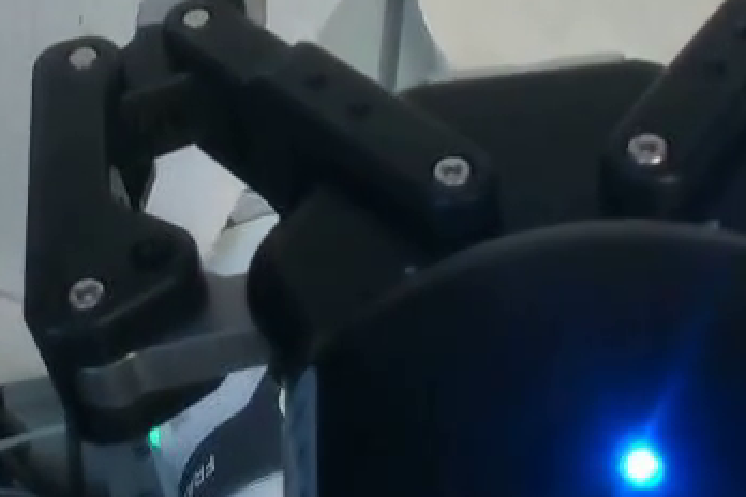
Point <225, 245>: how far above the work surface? Approx. 2cm
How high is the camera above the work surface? Approx. 51cm
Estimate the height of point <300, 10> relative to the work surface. Approx. 0cm
